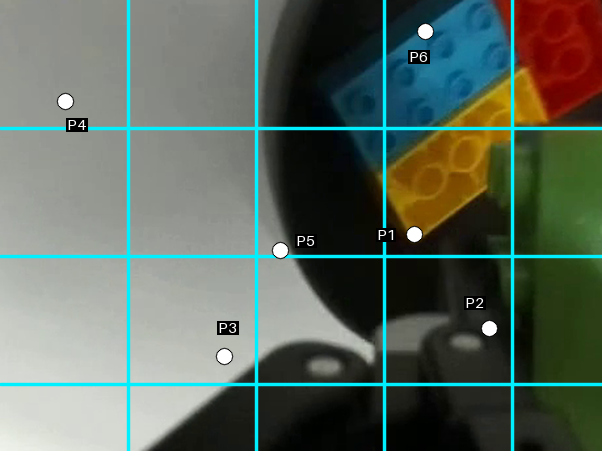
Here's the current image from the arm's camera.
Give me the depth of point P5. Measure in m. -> 0.355 m.
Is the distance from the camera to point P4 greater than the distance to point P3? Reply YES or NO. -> NO.
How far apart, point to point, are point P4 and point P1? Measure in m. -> 0.124 m.
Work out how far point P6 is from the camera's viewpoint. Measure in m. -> 0.296 m.
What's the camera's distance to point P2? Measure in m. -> 0.133 m.
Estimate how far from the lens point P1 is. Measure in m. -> 0.336 m.
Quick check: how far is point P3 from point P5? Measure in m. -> 0.046 m.
